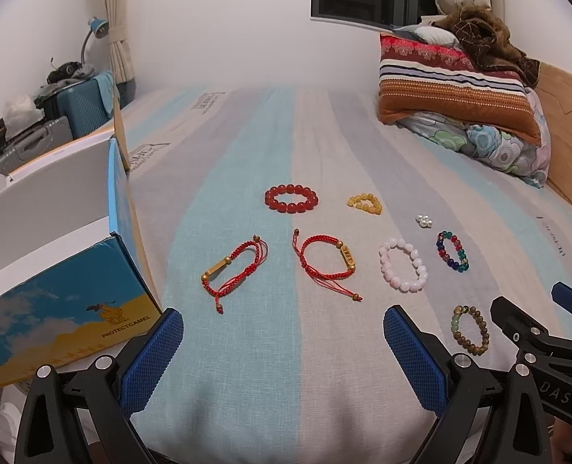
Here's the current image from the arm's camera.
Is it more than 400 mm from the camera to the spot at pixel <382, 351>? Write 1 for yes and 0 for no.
0

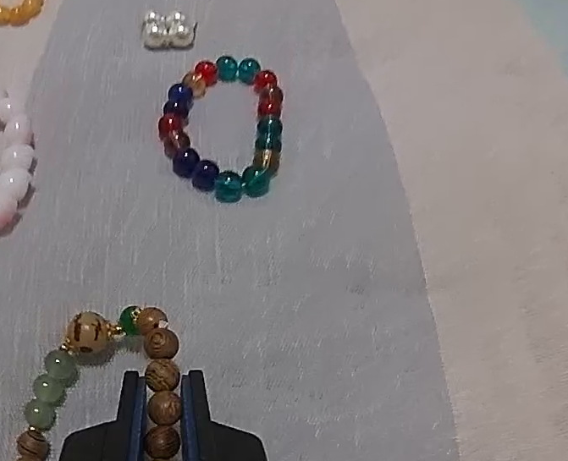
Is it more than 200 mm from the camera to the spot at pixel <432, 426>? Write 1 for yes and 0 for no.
0

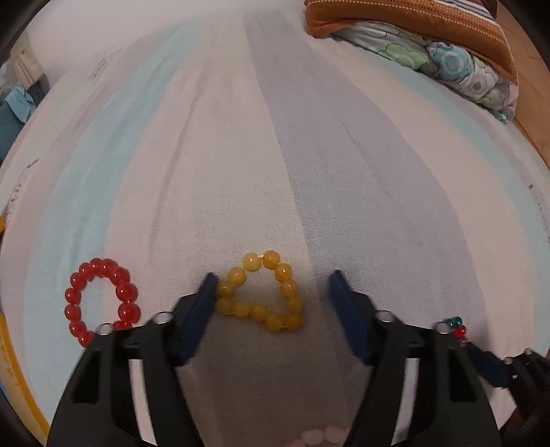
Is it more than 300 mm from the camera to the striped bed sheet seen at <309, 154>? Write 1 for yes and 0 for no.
0

